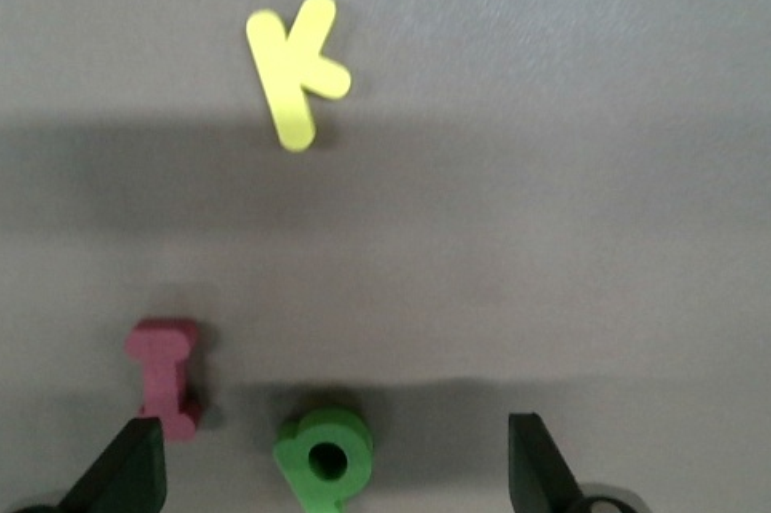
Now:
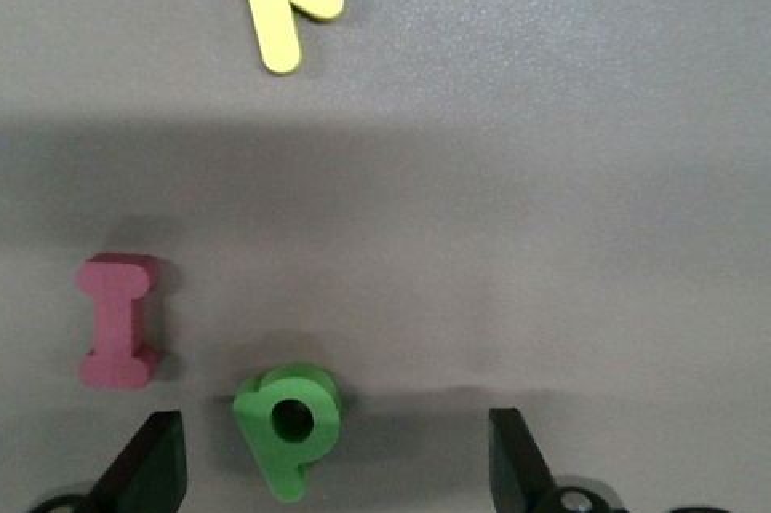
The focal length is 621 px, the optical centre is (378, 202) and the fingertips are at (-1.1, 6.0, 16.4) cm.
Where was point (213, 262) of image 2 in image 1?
[247, 318]
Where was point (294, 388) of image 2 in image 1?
[327, 432]
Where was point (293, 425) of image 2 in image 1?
[329, 464]
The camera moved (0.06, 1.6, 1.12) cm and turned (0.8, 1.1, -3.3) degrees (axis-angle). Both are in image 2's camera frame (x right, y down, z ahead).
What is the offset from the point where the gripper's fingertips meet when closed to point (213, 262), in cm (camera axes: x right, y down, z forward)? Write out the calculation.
Match in image 1: (247, 318)
Lens distortion: small
Without the rotation = (247, 318) rotated by (-0.8, -1.1, 3.3) degrees = (227, 319)
Parallax in y = 319 - 262 = 57 px
Pixels from centre = 319 - 202 = 117 px
Depth = (focal length * move down - pixels from centre * move ahead) / parallax = (621 * 1.6 - 117 * 1.12) / 57 = (993.6 - 131.04) / 57 = 862.56 / 57 = 15.1 cm
Right of the camera = (x - centre x) * depth / focal length = (213 - 378) * 15.1 / 621 = -4.0 cm
Down from the camera = (y - centre y) * depth / focal length = (262 - 202) * 15.1 / 621 = 1.5 cm
Offset = (right, down, depth) - fingertips = (-4.0, 1.5, 15.1) - (-1.1, 6.0, 16.4) = (-2.9, -4.5, -1.3) cm
Between the fingers? no
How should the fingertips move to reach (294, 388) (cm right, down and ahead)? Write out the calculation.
Match in image 1: (327, 432)
Lens distortion: small
Without the rotation = (327, 432) rotated by (-0.8, -1.1, 3.3) degrees = (301, 439)
Parallax in y = 439 - 388 = 51 px
Pixels from centre = 439 - 202 = 237 px
Depth = (focal length * move down - pixels from centre * move ahead) / parallax = (621 * 1.6 - 237 * 1.12) / 51 = (993.6 - 265.44) / 51 = 728.16 / 51 = 14.3 cm
Right of the camera = (x - centre x) * depth / focal length = (294 - 378) * 14.3 / 621 = -1.9 cm
Down from the camera = (y - centre y) * depth / focal length = (388 - 202) * 14.3 / 621 = 4.3 cm
Offset = (right, down, depth) - fingertips = (-1.9, 4.3, 14.3) - (-1.1, 6.0, 16.4) = (-0.8, -1.7, -2.1) cm
Between the fingers? no
